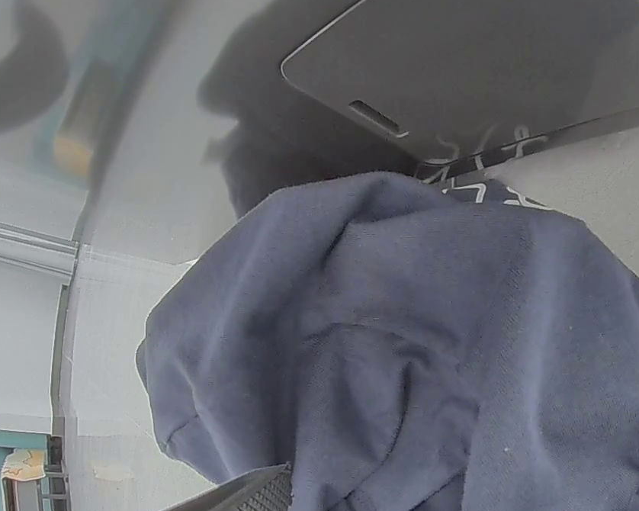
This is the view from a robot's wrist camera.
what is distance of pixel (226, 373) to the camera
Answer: 14.3 centimeters
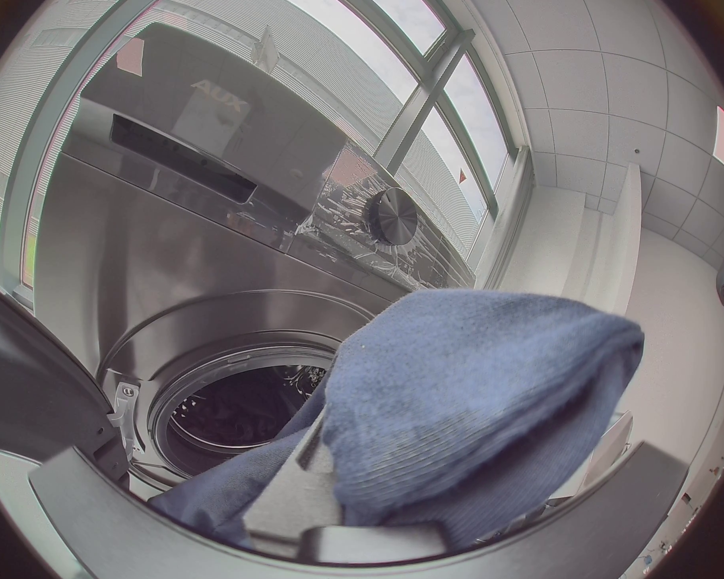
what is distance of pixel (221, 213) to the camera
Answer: 12.2 centimeters
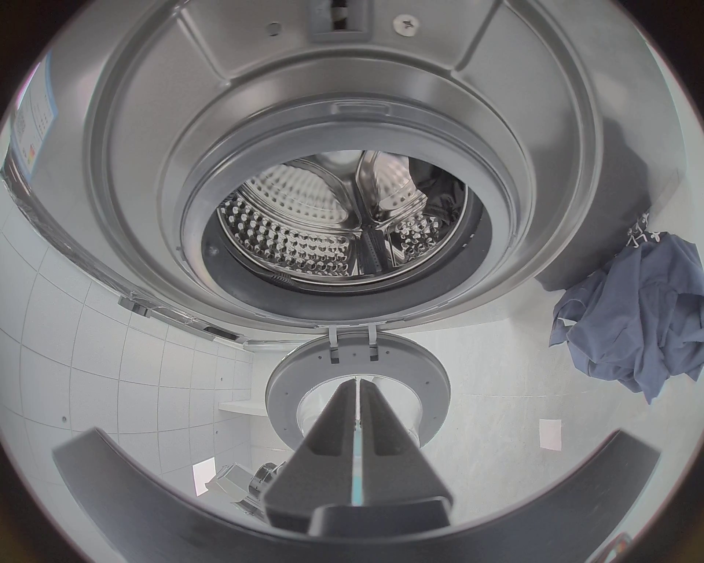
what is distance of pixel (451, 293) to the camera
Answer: 24.0 centimeters
